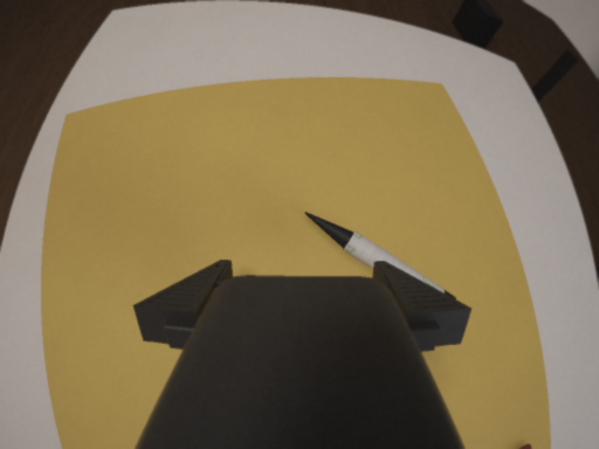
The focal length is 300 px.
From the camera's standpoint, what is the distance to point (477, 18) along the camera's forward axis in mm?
1569

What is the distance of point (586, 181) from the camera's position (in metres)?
1.502

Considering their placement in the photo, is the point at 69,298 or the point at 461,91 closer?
the point at 69,298

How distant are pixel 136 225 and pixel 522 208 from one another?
30.7cm

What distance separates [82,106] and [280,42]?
18.9 centimetres

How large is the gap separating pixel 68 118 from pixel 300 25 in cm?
23.8

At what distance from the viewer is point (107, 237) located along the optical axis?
0.165m

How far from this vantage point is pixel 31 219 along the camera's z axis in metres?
0.161

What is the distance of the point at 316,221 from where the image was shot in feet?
0.585

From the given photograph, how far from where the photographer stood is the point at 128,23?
0.245 metres

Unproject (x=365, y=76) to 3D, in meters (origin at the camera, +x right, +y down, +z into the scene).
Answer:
(0.060, -0.134, 0.248)

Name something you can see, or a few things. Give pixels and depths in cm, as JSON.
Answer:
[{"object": "marker", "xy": [366, 249], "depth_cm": 17.1}]

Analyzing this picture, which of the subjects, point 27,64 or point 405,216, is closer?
point 405,216

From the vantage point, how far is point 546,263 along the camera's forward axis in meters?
0.206

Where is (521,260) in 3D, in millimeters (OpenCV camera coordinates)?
(183, 29, 203)

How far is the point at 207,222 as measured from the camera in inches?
6.99

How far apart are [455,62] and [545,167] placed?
0.157 m

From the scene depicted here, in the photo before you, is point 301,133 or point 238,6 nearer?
point 301,133
